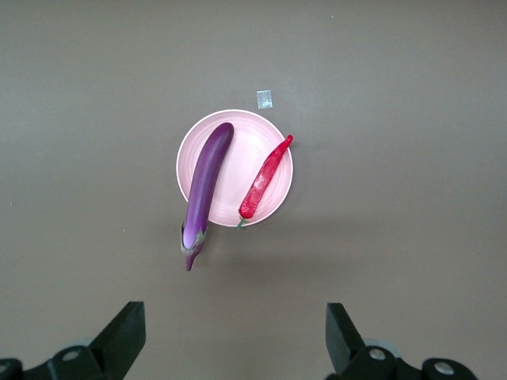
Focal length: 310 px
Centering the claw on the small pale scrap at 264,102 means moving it 0.025 metres to the right and 0.184 metres up.
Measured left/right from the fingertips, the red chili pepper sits 0.025 metres to the right.
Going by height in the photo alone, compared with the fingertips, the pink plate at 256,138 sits higher.
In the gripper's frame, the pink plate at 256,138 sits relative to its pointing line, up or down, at 0.123 metres up.
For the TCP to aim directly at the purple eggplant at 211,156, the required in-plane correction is 0.060 metres to the left and 0.092 metres up.
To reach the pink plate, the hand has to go right.
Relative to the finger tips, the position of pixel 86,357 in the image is lower.
